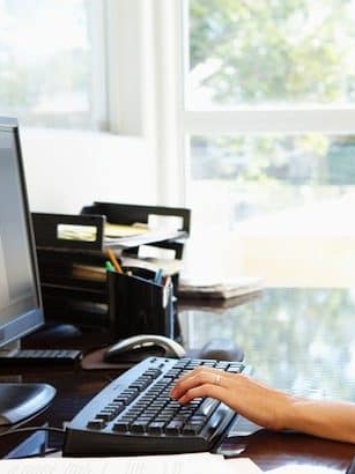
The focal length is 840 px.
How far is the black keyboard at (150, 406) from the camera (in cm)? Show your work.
Opposite edges: (75, 416), (236, 416)
True size ≈ 21.0 cm
Size in the image = 236 − 75 = 161 px
Distance from the camera = focal length × true size ÷ size in the image = 840 × 21.0 ÷ 161 = 109.6 cm
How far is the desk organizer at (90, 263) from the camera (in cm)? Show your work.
Opposite edges: (33, 230), (190, 230)
True size ≈ 35.6 cm
Size in the image = 190 − 33 = 157 px
Distance from the camera = focal length × true size ÷ size in the image = 840 × 35.6 ÷ 157 = 190.5 cm
